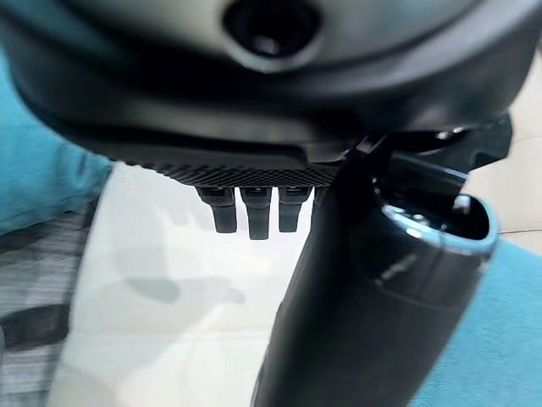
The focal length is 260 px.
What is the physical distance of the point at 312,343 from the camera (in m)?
0.070

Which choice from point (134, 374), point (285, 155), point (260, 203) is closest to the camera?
point (285, 155)

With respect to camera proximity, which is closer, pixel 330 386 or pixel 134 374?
pixel 330 386

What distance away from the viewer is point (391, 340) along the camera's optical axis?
6.2cm

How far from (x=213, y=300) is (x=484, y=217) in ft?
0.840

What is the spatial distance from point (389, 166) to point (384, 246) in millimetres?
18

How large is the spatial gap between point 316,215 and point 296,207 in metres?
0.067

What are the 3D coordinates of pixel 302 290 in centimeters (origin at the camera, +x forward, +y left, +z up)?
(7.3, -0.6, -2.2)

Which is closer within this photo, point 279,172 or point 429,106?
point 429,106

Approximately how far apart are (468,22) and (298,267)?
65mm

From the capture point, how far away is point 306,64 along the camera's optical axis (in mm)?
46

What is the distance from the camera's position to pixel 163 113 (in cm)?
5.2

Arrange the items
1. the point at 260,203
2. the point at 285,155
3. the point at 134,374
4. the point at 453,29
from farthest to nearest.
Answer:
the point at 134,374
the point at 260,203
the point at 285,155
the point at 453,29

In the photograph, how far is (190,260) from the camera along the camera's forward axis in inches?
10.24

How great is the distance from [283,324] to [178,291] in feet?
0.666

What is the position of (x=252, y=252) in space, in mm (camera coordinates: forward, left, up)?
(297, 35, -45)

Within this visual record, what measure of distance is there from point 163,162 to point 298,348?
0.064 metres

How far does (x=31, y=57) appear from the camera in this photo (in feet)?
0.141

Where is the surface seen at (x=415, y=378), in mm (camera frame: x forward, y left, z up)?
(68, -35, -43)

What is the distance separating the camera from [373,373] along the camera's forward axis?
67 millimetres

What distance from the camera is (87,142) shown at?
0.182 ft

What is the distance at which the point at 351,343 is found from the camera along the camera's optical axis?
0.211 feet

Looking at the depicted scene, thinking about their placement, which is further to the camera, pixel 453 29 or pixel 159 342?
pixel 159 342
